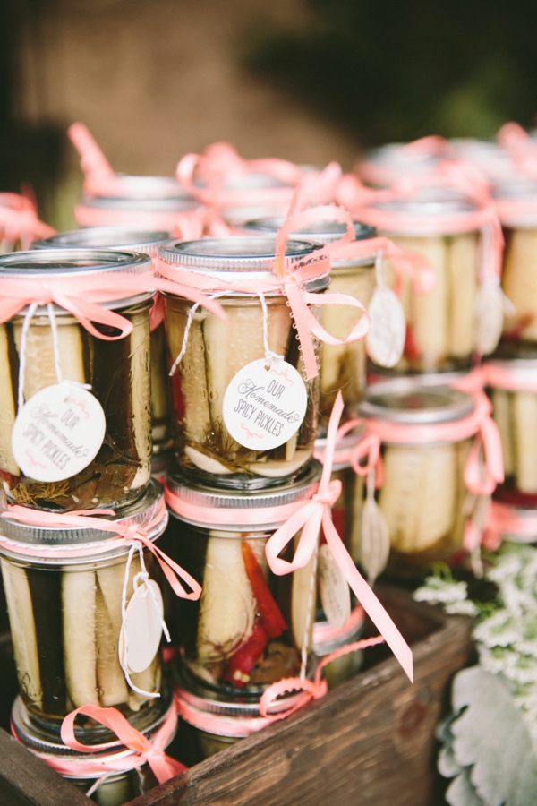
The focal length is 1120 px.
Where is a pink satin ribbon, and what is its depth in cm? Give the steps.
Position in the image: (335, 543)
Edge pixels: (337, 395), (410, 677)
Size in the image = √((410 − 337)² + (677 − 395)²) = 291 px
Actual size ≈ 13.9 cm
Distance = focal length × actual size / size in the image = 1120 × 13.9 / 291 = 53.5 cm
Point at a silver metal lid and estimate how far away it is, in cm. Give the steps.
Position in the image: (237, 257)
Edge pixels: (158, 252), (327, 273)
Size in the image = √((327 − 158)² + (273 − 252)²) = 170 px
Actual size ≈ 7.7 cm
Distance = focal length × actual size / size in the image = 1120 × 7.7 / 170 = 50.7 cm
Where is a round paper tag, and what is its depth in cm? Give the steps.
Position in the image: (58, 433)
Edge pixels: (26, 475), (88, 391)
Size in the image = √((88 − 26)² + (475 − 391)²) = 104 px
Actual size ≈ 4.4 cm
Distance = focal length × actual size / size in the image = 1120 × 4.4 / 104 = 47.4 cm
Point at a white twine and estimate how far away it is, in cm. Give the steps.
Position in the image: (148, 589)
Edge pixels: (137, 541), (137, 693)
Size in the image = 693 − 541 = 152 px
Actual size ≈ 6.9 cm
Distance = focal length × actual size / size in the image = 1120 × 6.9 / 152 = 50.8 cm
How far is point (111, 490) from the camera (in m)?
0.502
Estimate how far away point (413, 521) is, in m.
0.700
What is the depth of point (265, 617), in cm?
53.5
